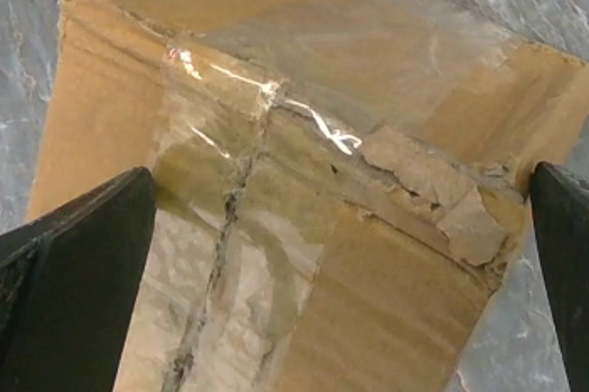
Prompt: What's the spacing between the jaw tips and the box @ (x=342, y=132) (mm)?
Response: 26 millimeters

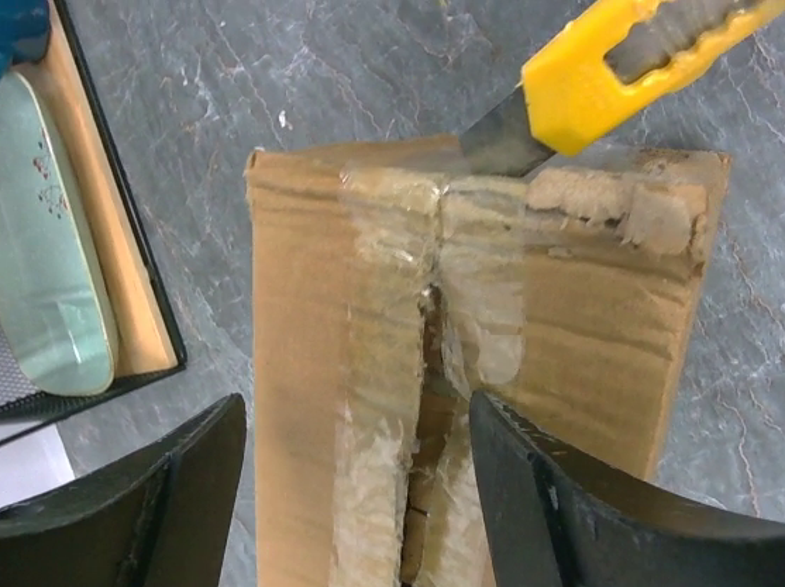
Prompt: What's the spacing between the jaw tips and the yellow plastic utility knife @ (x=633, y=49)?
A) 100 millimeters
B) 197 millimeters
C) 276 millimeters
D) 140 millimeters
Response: A

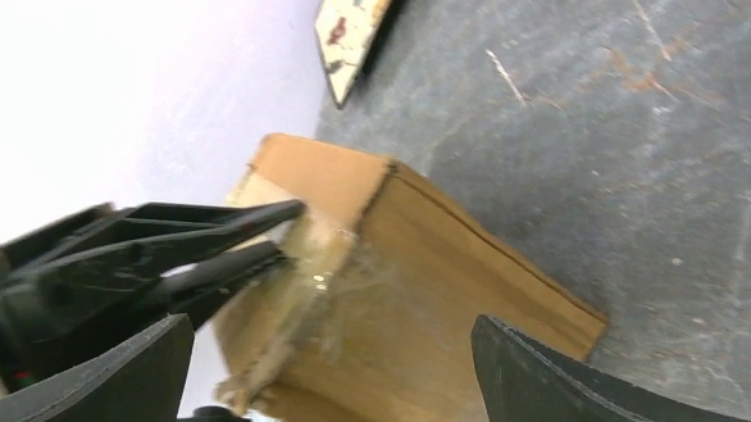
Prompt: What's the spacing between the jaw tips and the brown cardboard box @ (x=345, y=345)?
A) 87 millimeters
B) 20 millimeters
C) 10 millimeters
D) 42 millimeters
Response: D

